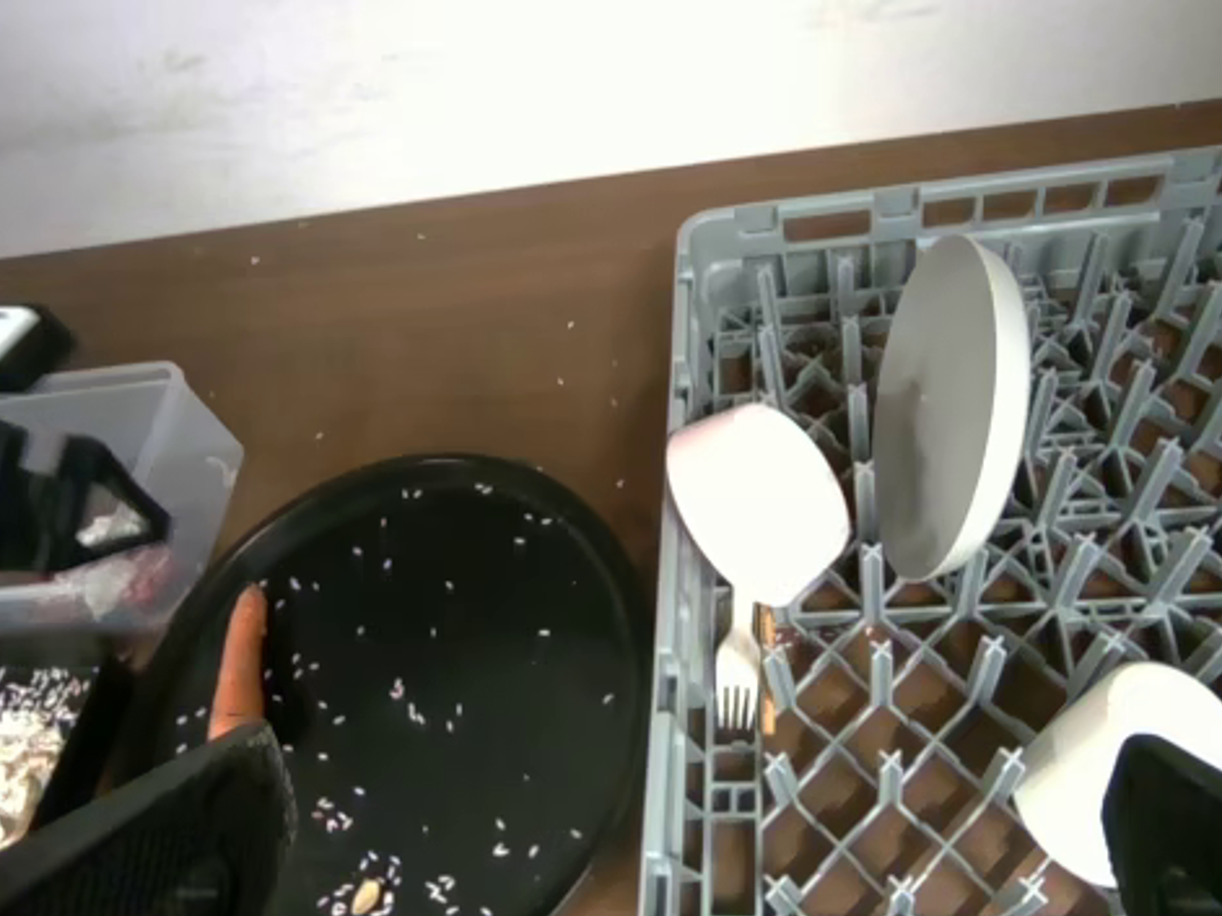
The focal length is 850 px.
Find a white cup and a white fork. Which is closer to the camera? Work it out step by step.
White cup: pixel (753, 481), depth ≈ 44.5 cm
White fork: pixel (735, 652), depth ≈ 49.3 cm
Depths: 44.5 < 49.3
Closer to the camera: white cup
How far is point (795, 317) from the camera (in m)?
0.65
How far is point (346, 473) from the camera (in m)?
0.63
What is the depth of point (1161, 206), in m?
0.57
